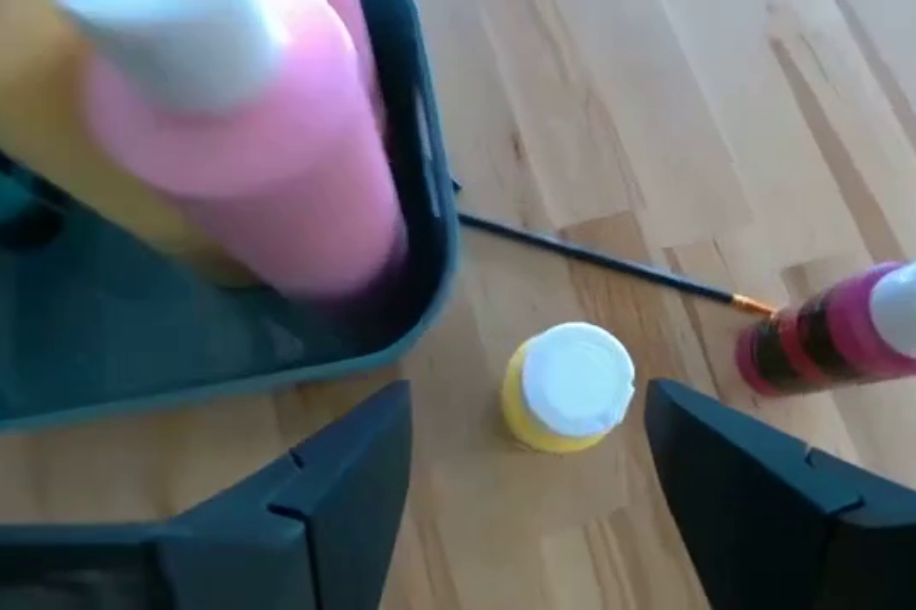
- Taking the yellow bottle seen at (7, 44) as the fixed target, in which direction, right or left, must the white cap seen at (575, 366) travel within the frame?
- left
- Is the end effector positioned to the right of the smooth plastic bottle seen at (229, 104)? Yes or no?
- yes
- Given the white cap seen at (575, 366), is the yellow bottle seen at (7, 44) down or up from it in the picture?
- up
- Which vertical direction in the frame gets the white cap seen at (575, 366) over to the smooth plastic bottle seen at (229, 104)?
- up
